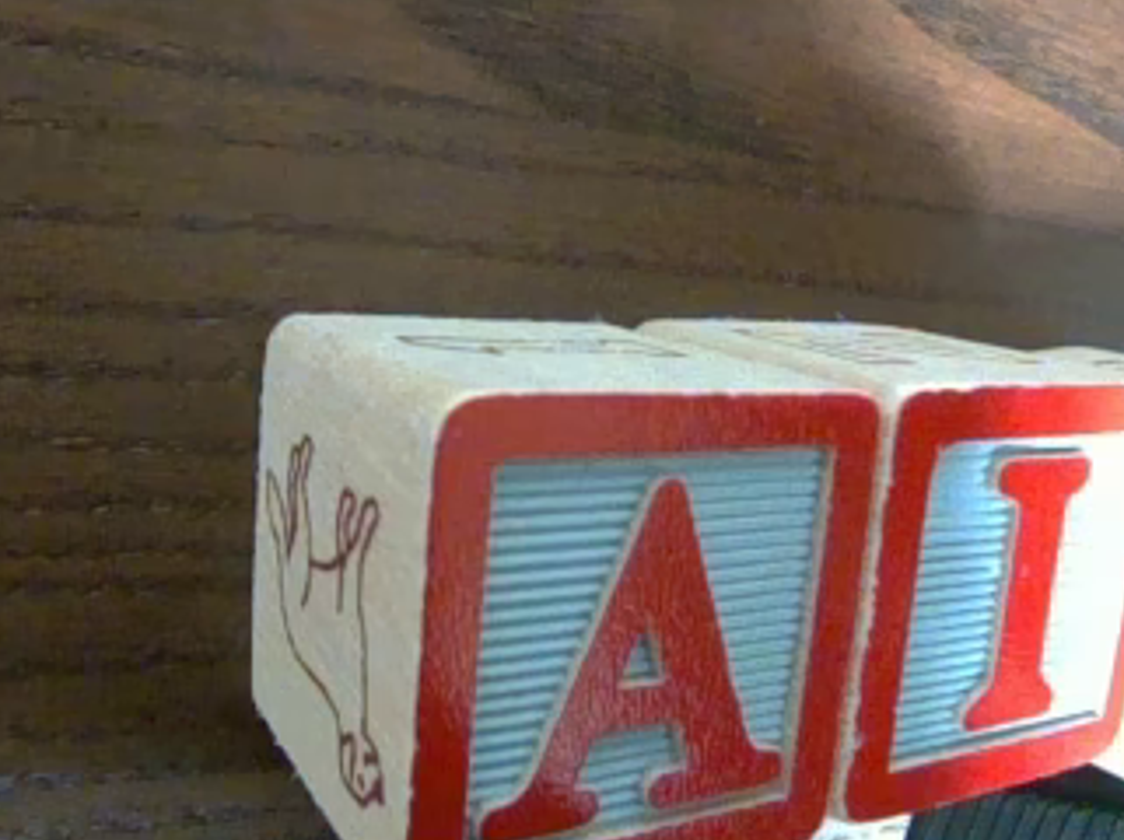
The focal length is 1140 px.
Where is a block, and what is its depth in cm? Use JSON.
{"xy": [569, 498], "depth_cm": 5.9}
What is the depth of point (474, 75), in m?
0.084
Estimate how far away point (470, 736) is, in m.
0.058
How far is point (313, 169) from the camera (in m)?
0.080
